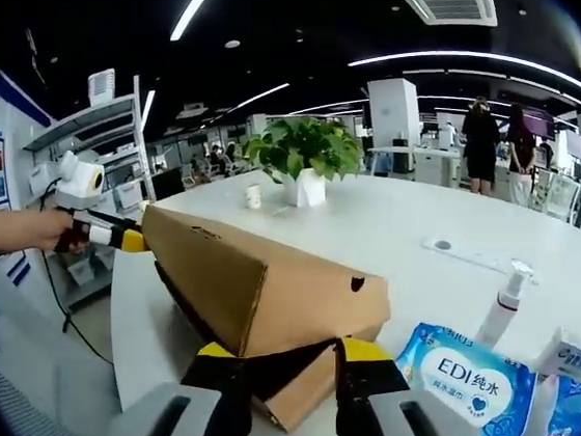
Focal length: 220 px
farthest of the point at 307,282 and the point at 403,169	The point at 403,169.
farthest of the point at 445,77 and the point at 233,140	The point at 233,140.
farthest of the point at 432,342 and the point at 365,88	The point at 365,88.
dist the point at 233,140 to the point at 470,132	5.9 m.
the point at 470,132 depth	1.8 m.
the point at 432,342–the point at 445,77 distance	6.4 m.
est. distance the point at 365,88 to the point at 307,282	6.5 m.
